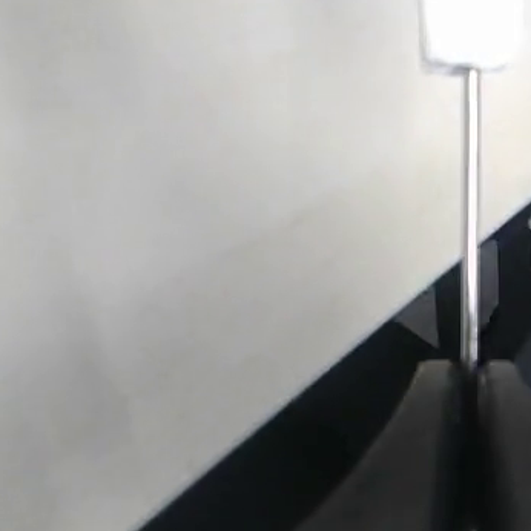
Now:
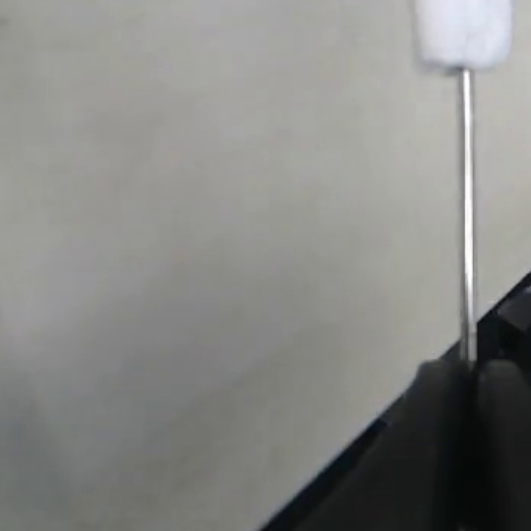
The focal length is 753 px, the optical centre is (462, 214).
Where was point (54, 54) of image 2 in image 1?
out of view
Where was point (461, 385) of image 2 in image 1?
on the gripper
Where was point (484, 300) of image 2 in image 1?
[527, 183]
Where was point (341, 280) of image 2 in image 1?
[388, 131]
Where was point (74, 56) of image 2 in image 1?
out of view
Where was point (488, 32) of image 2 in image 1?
moved
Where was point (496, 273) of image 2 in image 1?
out of view
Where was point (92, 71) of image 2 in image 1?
out of view
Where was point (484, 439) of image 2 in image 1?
on the gripper
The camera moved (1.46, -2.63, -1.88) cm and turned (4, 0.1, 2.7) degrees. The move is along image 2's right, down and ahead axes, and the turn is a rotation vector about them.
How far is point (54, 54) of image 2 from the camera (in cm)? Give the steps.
Match in image 1: out of view, so can't triangulate
Depth ≈ 14.6 cm
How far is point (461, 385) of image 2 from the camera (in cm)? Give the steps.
Match in image 1: it moves with the camera, so can't triangulate
Depth ≈ 10.5 cm
